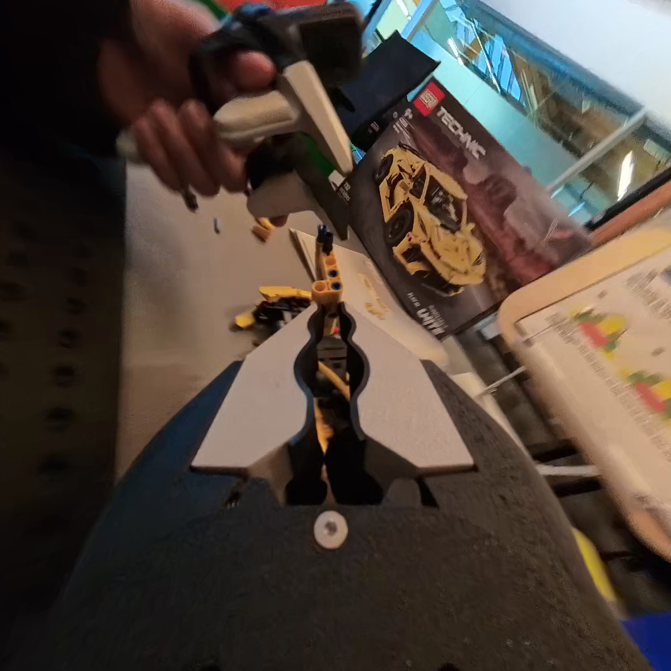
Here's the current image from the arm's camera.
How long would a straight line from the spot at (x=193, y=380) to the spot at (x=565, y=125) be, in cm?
Approximately 511.6 centimetres.
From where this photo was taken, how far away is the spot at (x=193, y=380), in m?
It's 0.193 metres away.
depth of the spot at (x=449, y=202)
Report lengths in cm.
Around 47.4 centimetres.
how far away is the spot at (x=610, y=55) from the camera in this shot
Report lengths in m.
It's 2.794 metres away.
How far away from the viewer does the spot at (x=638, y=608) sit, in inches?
Looks like 83.5 inches.
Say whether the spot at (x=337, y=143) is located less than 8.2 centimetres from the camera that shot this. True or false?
False.
